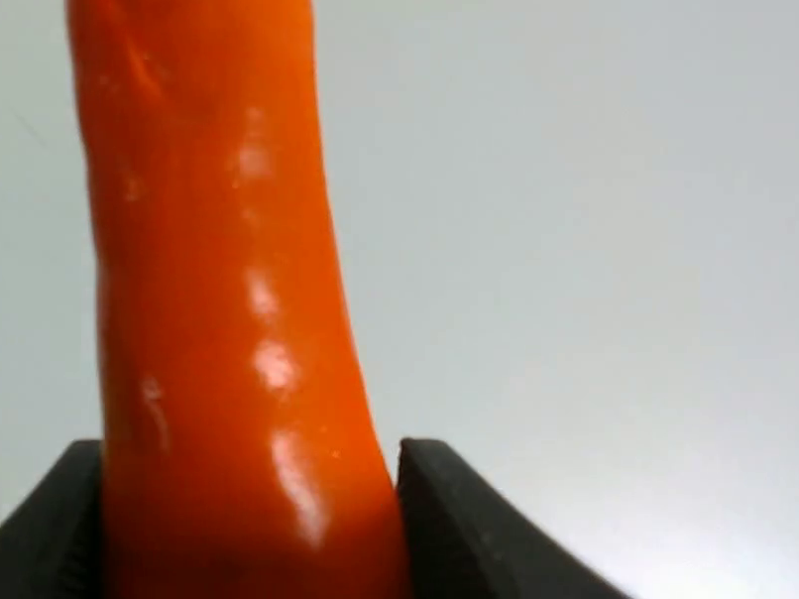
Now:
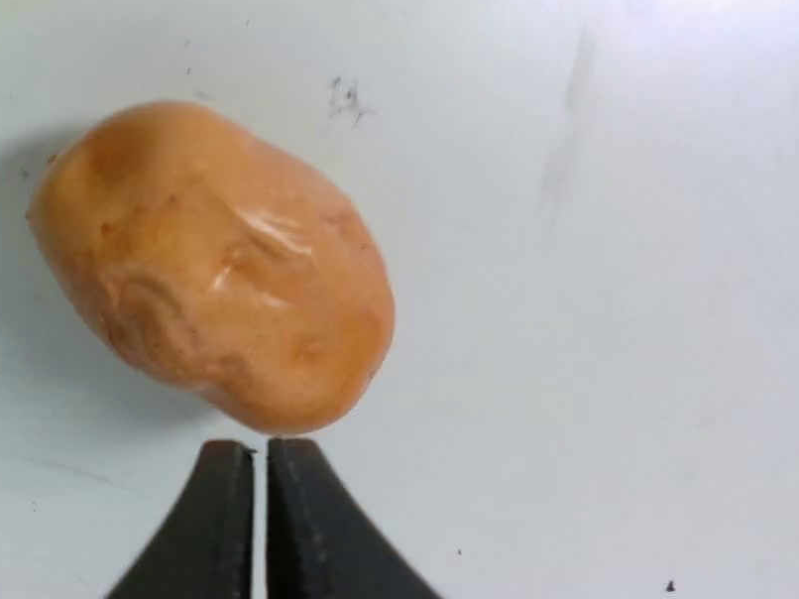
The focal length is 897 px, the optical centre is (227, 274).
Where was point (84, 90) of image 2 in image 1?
out of view
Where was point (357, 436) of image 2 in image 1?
out of view
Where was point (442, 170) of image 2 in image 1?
out of view
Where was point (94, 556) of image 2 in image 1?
out of view
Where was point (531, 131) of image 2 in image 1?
out of view
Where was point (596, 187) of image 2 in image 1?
out of view
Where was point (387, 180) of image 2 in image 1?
out of view
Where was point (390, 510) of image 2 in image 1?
out of view
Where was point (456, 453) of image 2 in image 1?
out of view
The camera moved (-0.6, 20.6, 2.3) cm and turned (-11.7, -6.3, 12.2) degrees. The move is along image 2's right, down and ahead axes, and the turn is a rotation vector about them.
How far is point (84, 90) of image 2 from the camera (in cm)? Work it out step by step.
In image 1: out of view, so can't triangulate
Depth by eye: about 25.5 cm
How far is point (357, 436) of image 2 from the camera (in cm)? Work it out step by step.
In image 1: out of view, so can't triangulate
Depth by eye: about 28.1 cm
